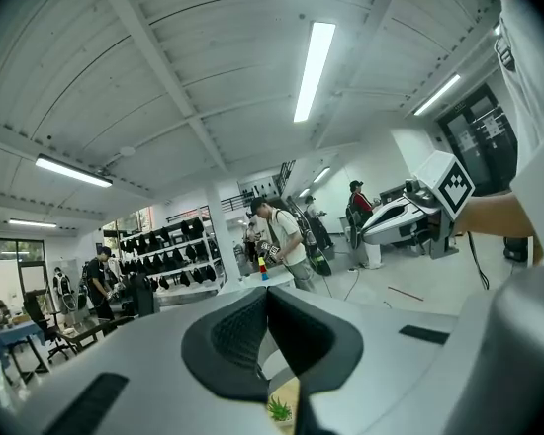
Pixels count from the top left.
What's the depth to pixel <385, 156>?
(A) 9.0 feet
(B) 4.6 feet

(A)

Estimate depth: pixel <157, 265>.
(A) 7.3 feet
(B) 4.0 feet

(A)

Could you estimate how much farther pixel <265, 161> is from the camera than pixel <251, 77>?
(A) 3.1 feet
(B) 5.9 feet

(B)

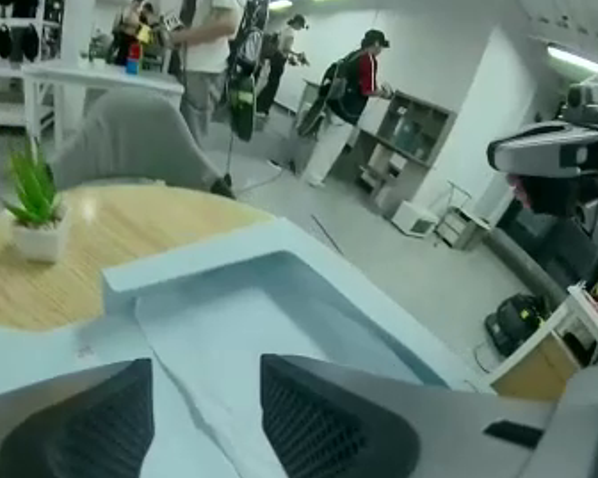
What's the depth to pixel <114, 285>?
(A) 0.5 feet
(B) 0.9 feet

(A)

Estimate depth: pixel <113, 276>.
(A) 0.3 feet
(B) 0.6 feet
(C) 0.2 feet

(B)

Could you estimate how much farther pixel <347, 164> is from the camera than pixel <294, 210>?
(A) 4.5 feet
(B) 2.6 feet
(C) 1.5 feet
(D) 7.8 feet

(A)

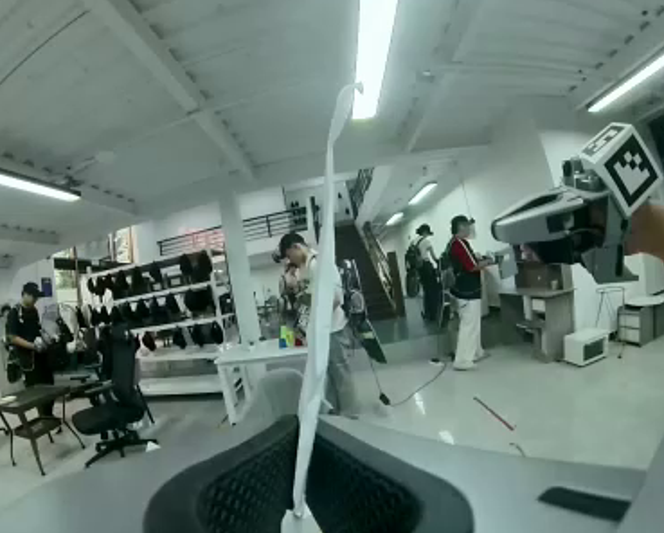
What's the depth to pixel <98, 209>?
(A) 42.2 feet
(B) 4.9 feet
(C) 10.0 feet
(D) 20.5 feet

(C)

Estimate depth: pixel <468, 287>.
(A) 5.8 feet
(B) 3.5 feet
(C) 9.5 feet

(C)

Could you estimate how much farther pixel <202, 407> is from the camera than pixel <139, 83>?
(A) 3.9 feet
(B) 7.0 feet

(A)

